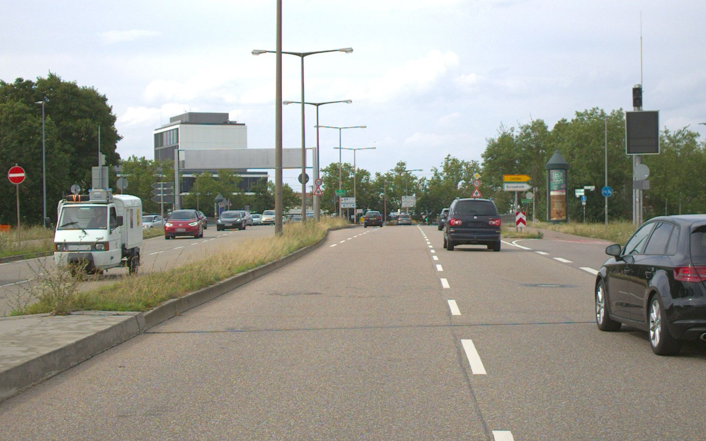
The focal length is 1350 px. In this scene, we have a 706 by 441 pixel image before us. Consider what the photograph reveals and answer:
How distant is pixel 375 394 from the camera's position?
10.7m

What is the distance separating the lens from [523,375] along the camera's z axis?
473 inches

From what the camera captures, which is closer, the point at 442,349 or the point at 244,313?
the point at 442,349

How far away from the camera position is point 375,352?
13645mm

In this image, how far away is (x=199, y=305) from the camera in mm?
18224

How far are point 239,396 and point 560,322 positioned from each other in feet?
25.6

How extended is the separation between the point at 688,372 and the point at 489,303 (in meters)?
8.52

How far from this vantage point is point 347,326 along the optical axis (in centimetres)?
1630

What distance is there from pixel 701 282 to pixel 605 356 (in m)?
1.60

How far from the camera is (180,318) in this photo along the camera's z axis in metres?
17.0

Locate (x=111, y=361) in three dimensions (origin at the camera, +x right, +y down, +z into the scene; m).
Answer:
(-2.22, 1.29, 12.42)

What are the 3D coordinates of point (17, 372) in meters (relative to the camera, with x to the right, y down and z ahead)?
(-2.54, 1.14, 10.27)

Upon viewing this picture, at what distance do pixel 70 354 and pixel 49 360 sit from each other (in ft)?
1.98

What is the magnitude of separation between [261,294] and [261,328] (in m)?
5.54

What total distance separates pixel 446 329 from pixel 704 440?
7356mm

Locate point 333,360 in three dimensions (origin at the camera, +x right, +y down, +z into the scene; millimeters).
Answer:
(-188, 1324, 12891)

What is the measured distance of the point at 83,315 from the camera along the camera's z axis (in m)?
14.7

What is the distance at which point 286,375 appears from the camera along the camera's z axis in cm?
1169

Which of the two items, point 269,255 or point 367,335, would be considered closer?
point 367,335

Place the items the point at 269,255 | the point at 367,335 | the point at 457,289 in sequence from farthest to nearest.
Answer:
the point at 269,255
the point at 457,289
the point at 367,335

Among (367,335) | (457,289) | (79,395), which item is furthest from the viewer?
(457,289)

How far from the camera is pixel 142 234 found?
2909cm

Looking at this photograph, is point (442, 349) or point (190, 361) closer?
point (190, 361)
